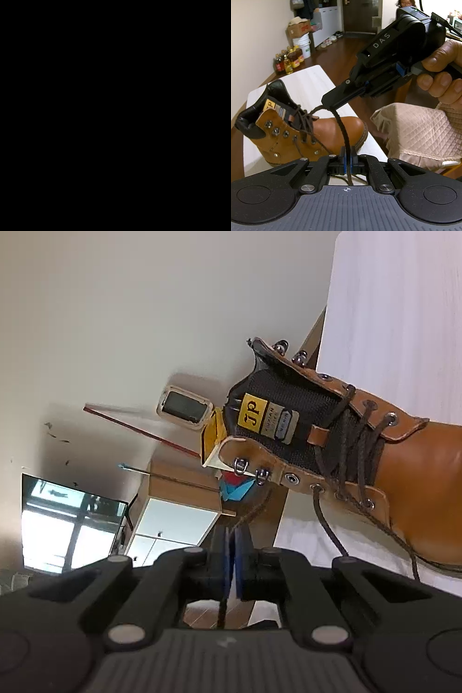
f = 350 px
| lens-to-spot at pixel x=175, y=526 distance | 2236 millimetres. |
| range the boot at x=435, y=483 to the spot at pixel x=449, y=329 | 201 millimetres. |
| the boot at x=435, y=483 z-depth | 216 millimetres. |
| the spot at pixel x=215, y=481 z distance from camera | 2325 millimetres. |
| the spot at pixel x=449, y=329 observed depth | 299 millimetres. |
